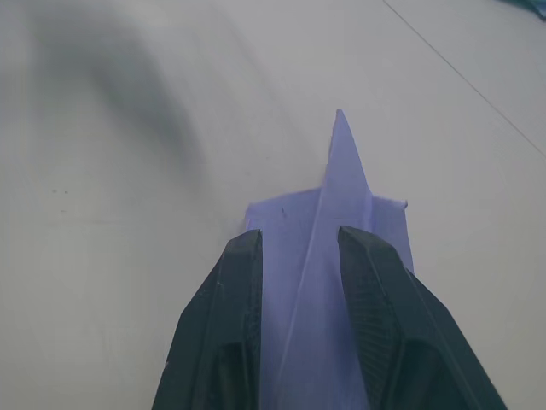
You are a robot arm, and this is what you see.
how far past pixel (114, 48) is pixel (426, 50), depth-wise
In cm, please. No need to be exact.
11 cm.
need distance pixel (231, 292) to pixel (136, 91)
In cm, please. No need to be exact.
15 cm or so.
Which has the larger depth value, pixel (231, 292) or pixel (360, 208)?
Looks like pixel (360, 208).
If I'm looking through this camera, how far away is pixel (235, 275), in cm? No need to be exact.
Maybe 7 cm.
